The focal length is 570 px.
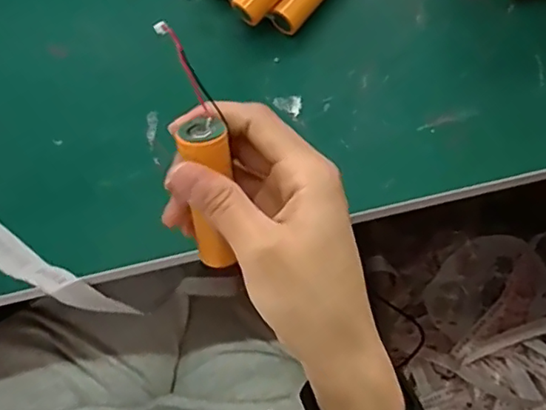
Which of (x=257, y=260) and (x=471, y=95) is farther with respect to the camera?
(x=471, y=95)

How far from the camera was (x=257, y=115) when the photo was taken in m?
0.24

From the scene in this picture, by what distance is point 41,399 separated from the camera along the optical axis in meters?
0.47

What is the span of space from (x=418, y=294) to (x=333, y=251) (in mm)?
647

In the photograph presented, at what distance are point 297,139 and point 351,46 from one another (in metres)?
0.16

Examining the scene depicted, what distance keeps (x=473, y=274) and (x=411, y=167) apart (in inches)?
19.74

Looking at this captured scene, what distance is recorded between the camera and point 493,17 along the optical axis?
1.225 feet

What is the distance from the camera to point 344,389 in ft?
0.76

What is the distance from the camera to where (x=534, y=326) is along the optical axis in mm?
786

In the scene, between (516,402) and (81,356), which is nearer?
(81,356)

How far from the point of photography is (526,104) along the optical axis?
35.5 cm

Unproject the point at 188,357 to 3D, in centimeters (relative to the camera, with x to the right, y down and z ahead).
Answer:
(-7.7, 13.9, 53.3)

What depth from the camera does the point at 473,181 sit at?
0.34 meters

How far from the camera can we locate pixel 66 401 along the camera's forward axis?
0.46 meters

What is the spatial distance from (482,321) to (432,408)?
144 millimetres

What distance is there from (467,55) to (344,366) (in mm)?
235

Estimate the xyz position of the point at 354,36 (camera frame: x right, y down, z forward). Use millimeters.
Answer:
(56, -114, 376)

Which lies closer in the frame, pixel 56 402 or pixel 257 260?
pixel 257 260

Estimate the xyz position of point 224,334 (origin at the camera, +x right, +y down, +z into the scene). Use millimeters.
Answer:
(-44, 120, 537)

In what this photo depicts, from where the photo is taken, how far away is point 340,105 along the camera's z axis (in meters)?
0.36

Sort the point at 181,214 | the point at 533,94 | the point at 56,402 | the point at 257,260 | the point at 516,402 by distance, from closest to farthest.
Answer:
the point at 257,260, the point at 181,214, the point at 533,94, the point at 56,402, the point at 516,402

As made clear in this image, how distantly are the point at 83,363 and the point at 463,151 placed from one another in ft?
1.13

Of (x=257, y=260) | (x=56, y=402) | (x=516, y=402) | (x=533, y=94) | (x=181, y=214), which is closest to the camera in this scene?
(x=257, y=260)
